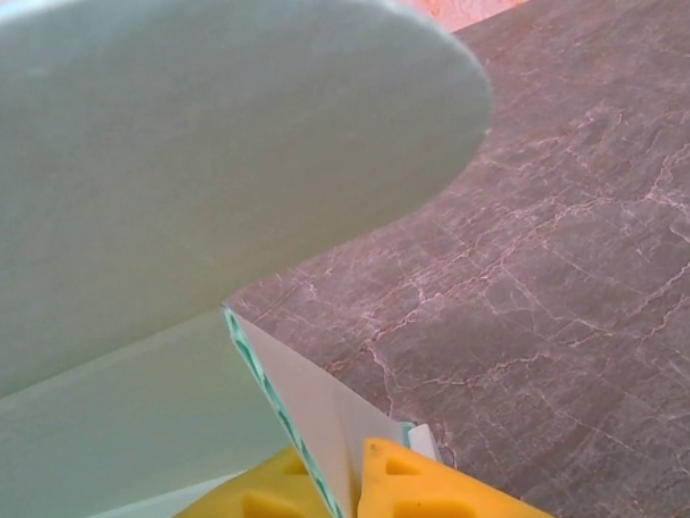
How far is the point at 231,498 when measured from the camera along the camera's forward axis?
0.070m

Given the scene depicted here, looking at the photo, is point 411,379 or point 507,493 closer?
point 507,493

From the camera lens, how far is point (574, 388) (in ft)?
0.588

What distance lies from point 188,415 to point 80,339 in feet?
0.109

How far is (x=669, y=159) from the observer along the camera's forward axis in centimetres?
24.5

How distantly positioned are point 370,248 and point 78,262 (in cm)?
22.4

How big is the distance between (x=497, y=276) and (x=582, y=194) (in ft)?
0.212

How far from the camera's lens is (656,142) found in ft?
0.846

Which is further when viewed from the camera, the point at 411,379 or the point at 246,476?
the point at 411,379

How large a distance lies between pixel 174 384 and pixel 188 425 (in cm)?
1.8

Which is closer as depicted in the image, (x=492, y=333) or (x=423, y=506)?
(x=423, y=506)

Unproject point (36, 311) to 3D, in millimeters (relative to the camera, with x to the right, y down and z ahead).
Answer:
(-41, 7, 69)

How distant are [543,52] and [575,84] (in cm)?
6.2

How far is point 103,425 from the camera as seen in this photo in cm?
10.3

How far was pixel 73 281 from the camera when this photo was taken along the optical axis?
0.065 m

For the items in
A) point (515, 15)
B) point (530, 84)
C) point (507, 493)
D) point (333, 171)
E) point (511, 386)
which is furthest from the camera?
point (515, 15)

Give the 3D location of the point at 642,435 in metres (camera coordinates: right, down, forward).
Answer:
(0.095, 0.056, 0.159)

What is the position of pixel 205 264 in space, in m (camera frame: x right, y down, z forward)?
(-0.018, 0.001, 0.068)

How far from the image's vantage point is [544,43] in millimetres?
385

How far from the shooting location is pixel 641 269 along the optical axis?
205 mm

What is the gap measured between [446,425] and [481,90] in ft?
0.514

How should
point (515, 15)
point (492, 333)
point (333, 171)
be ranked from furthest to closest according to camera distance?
1. point (515, 15)
2. point (492, 333)
3. point (333, 171)

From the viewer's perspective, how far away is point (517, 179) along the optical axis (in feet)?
0.912
